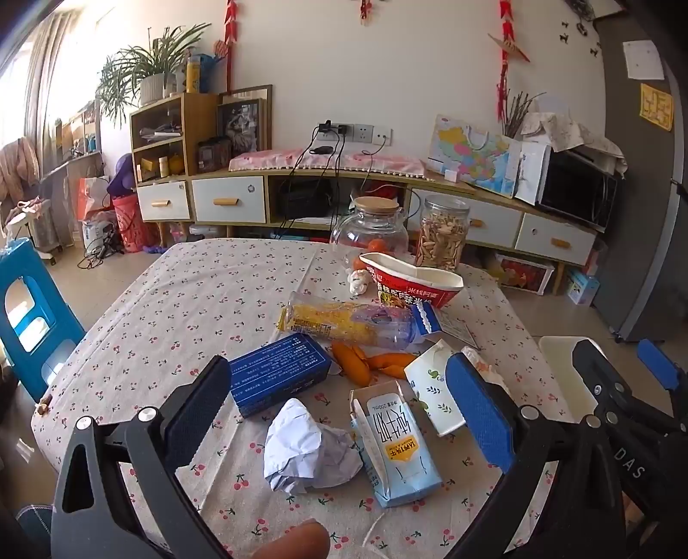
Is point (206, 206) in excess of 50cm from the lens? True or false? True
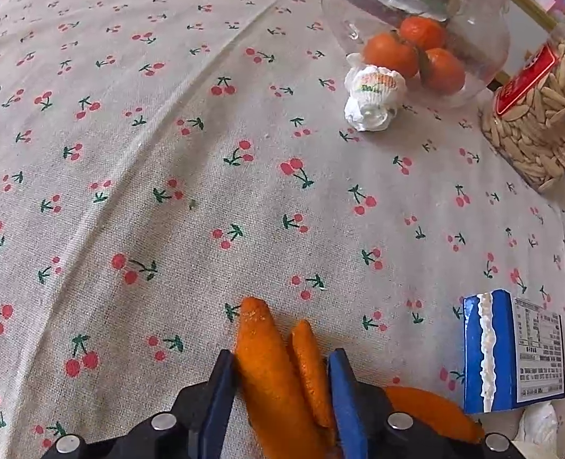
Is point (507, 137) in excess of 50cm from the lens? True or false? False
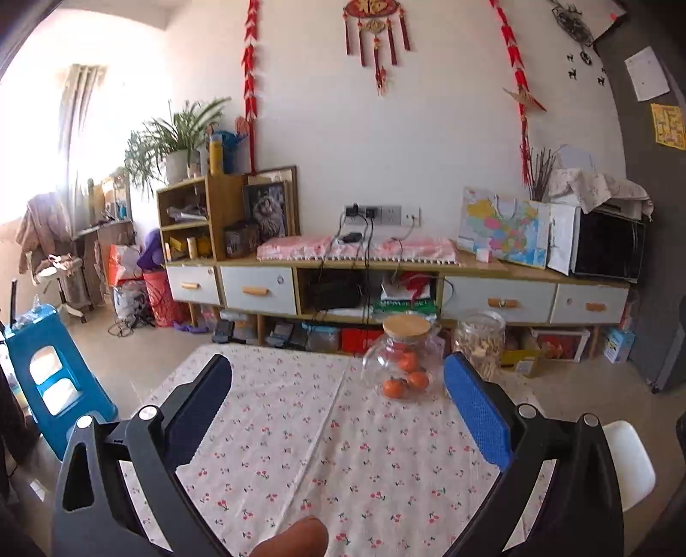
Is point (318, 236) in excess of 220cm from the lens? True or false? False
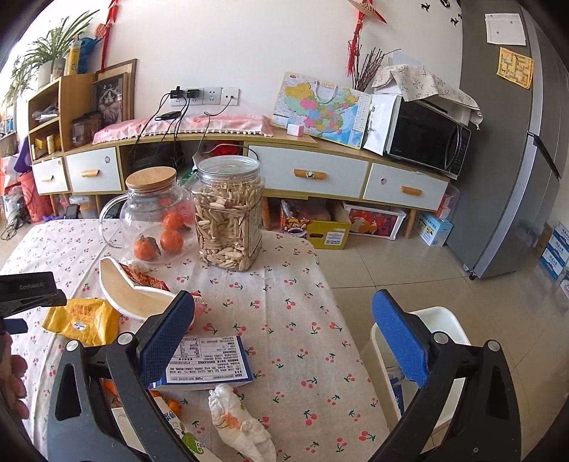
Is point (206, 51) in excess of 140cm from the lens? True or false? False
